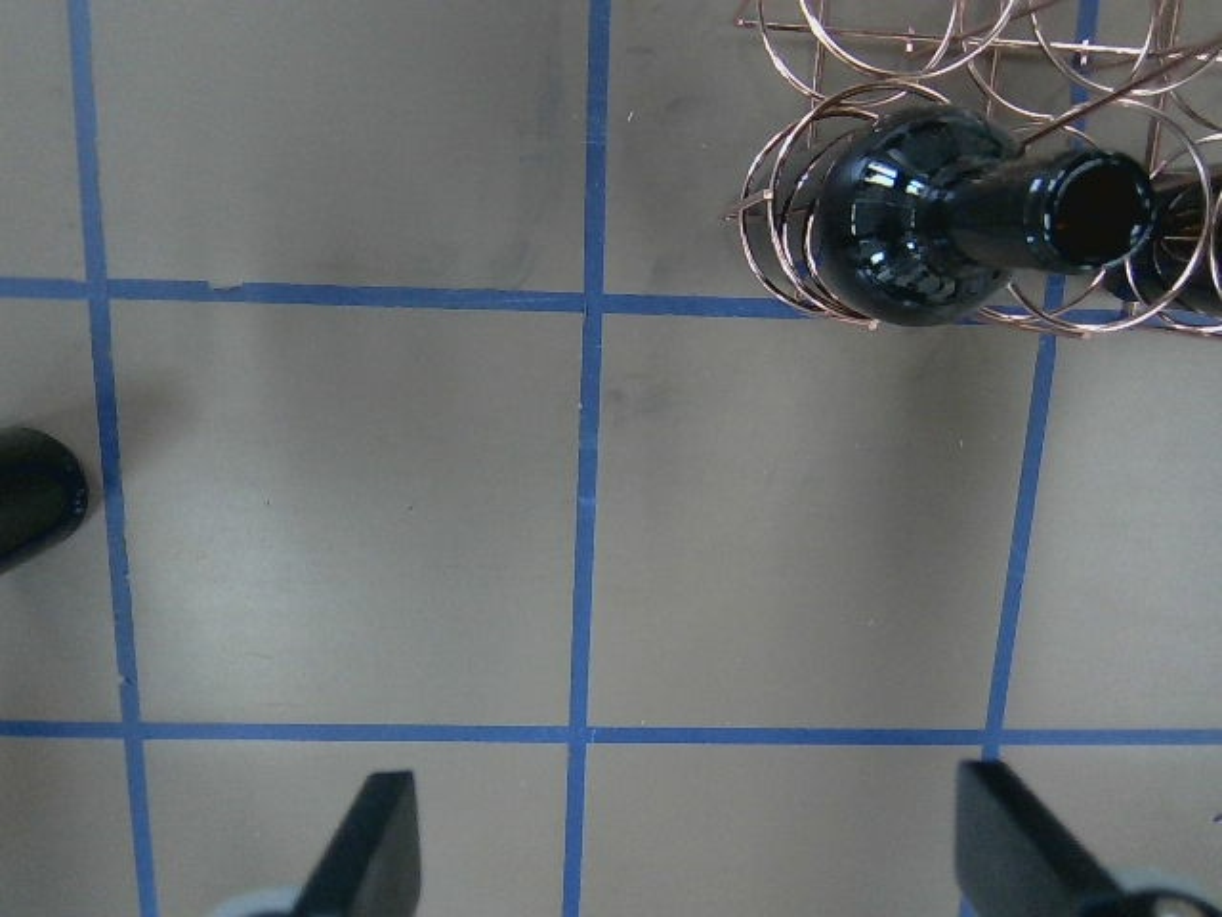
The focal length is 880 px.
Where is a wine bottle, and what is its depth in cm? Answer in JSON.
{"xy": [44, 491], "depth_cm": 41.7}
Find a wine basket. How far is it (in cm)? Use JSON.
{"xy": [1016, 62], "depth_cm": 42.9}
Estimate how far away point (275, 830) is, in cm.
49.9
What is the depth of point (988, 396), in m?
0.463
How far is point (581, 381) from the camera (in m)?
0.452
